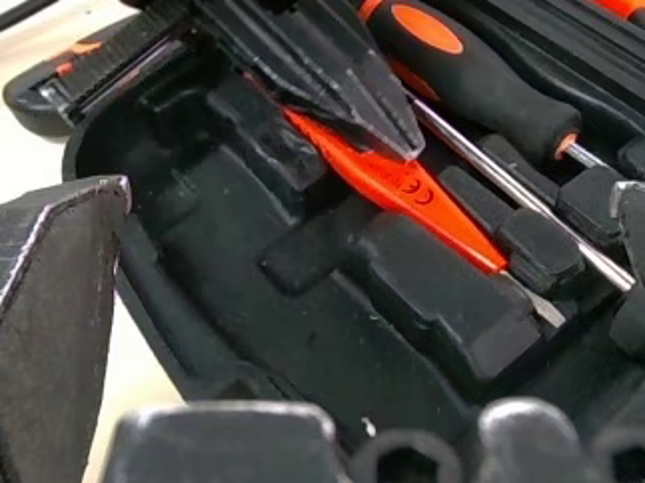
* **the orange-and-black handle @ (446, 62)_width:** 0.02m
